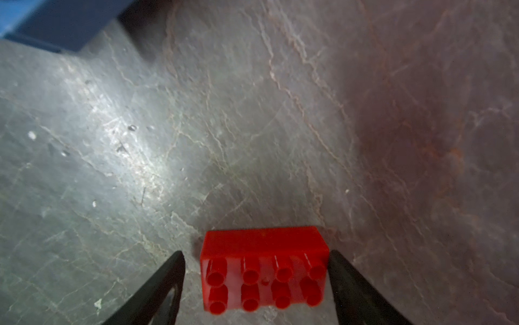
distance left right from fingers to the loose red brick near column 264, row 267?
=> right 0.003 m
